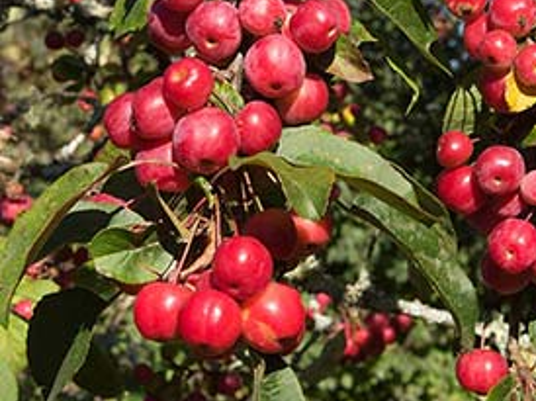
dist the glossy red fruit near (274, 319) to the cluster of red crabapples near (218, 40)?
Roughly 105 mm.
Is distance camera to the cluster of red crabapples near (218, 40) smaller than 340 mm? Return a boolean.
False
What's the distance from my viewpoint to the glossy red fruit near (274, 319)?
Roughly 632 mm.
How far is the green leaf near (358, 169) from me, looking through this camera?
Roughly 635 mm.
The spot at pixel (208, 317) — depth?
Roughly 614 mm.
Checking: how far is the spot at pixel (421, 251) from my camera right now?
Roughly 656 mm.
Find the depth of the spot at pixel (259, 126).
Roughly 634 mm.
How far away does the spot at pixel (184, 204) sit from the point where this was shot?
Roughly 658 mm.
